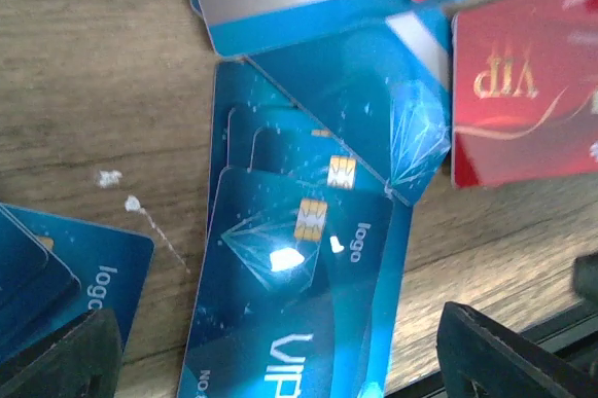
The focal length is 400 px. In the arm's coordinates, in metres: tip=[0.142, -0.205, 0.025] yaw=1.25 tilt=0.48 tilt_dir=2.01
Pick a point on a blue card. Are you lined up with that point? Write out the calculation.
Blue card: pixel (280, 328)
Where the gripper would land: (258, 304)
Offset right in the picture ≈ 0.007 m
Offset up in the picture ≈ -0.008 m
Picture right, in the arm's axes = (cos(yaw), sin(yaw)) = (cos(1.25), sin(1.25)) = (0.315, 0.949)
Picture up, in the arm's axes = (-sin(yaw), cos(yaw)) = (-0.949, 0.315)
Move = offset right · picture right + offset up · picture up = 0.007 · (0.315, 0.949) + (-0.008) · (-0.949, 0.315) = (0.010, 0.004) m
Goal = tip + move = (0.142, -0.205) + (0.010, 0.004) = (0.152, -0.201) m
Distance to move = √(0.010² + 0.004²) = 0.011 m
Lined up (within 0.02 m)? 0.011 < 0.02, so yes
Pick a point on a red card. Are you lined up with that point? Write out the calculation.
Red card: pixel (527, 48)
Where the gripper would land: (258, 304)
Offset right in the picture ≈ 0.096 m
Offset up in the picture ≈ 0.074 m
Picture right, in the arm's axes = (cos(yaw), sin(yaw)) = (cos(1.25), sin(1.25)) = (0.315, 0.949)
Picture up, in the arm's axes = (-sin(yaw), cos(yaw)) = (-0.949, 0.315)
Move = offset right · picture right + offset up · picture up = 0.096 · (0.315, 0.949) + 0.074 · (-0.949, 0.315) = (-0.040, 0.114) m
Goal = tip + move = (0.142, -0.205) + (-0.040, 0.114) = (0.102, -0.091) m
Distance to move = √((-0.040)² + 0.114²) = 0.121 m
Lined up (within 0.02 m)? 0.121 ≥ 0.02, so no
